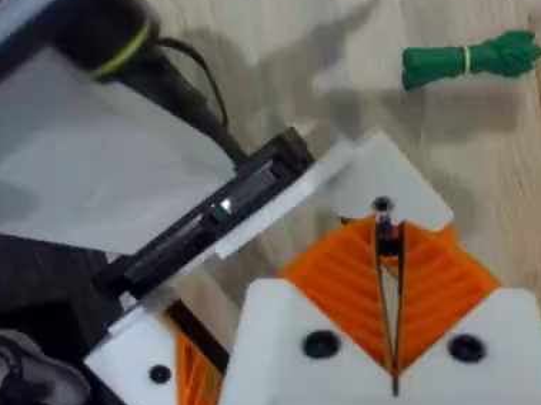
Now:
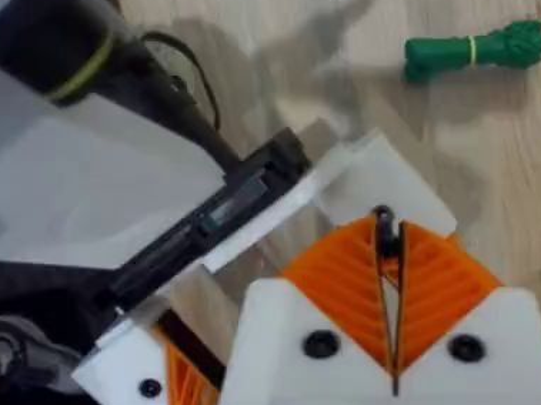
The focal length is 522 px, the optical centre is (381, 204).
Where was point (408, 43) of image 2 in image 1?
[406, 52]
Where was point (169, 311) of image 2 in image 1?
[178, 301]
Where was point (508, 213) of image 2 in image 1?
[503, 215]
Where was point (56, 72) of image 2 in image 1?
[101, 51]
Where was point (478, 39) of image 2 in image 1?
[472, 48]
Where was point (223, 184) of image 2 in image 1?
[234, 175]
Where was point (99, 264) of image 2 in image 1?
[117, 249]
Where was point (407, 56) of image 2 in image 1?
[405, 65]
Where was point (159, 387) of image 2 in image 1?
[168, 373]
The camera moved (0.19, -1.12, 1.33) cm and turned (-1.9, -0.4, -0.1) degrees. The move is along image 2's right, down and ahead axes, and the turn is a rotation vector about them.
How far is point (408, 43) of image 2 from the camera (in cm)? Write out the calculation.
In image 1: (406, 52)
Lens distortion: small
With the camera's turn undone = (406, 52) rotated by (1.9, 0.4, 0.1) degrees = (410, 33)
Disparity in y = 33 - 43 = -10 px
Pixels from centre = 33 - 204 = -171 px
Depth = (focal length * move down - pixels from centre * move ahead) / disparity = (522 * (-1.12) - (-171) * 1.33) / (-10) = (-584.64 - (-227.43)) / (-10) = -357.21 / (-10) = 35.7 cm
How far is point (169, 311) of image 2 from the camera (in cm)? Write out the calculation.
In image 1: (178, 301)
Lens distortion: small
With the camera's turn undone = (178, 301) rotated by (1.9, 0.4, 0.1) degrees = (183, 283)
Disparity in y = 283 - 311 = -28 px
Pixels from centre = 283 - 204 = 79 px
Depth = (focal length * move down - pixels from centre * move ahead) / disparity = (522 * (-1.12) - 79 * 1.33) / (-28) = (-584.64 - 105.07) / (-28) = -689.71 / (-28) = 24.6 cm
